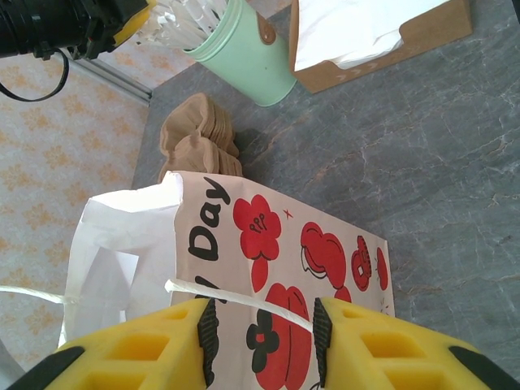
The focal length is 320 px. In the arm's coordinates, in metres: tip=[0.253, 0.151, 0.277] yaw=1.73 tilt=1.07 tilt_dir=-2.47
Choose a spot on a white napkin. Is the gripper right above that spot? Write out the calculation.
White napkin: pixel (349, 32)
Going straight down, the gripper lands at: (465, 323)
Error right in the image ≈ -0.042 m
Error up in the image ≈ 0.338 m
Image right, in the arm's axes = (cos(yaw), sin(yaw)) = (cos(1.73), sin(1.73)) = (-0.159, 0.987)
Image up, in the arm's axes = (-sin(yaw), cos(yaw)) = (-0.987, -0.159)
Move = error right · image right + error up · image up = -0.042 · (-0.159, 0.987) + 0.338 · (-0.987, -0.159) = (-0.327, -0.095) m
New position = tip + move = (0.253, 0.151) + (-0.327, -0.095) = (-0.074, 0.056) m
Distance to move = √((-0.327)² + (-0.095)²) = 0.341 m
Lined up (within 0.02 m)? 0.341 ≥ 0.02, so no
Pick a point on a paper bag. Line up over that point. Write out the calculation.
Paper bag: pixel (226, 233)
Going straight down, the gripper lands at: (465, 323)
Error right in the image ≈ -0.056 m
Error up in the image ≈ 0.041 m
Image right, in the arm's axes = (cos(yaw), sin(yaw)) = (cos(1.73), sin(1.73)) = (-0.159, 0.987)
Image up, in the arm's axes = (-sin(yaw), cos(yaw)) = (-0.987, -0.159)
Move = error right · image right + error up · image up = -0.056 · (-0.159, 0.987) + 0.041 · (-0.987, -0.159) = (-0.032, -0.062) m
New position = tip + move = (0.253, 0.151) + (-0.032, -0.062) = (0.221, 0.089) m
Distance to move = √((-0.032)² + (-0.062)²) = 0.070 m
Lined up already (within 0.02 m)? 0.070 ≥ 0.02, so no
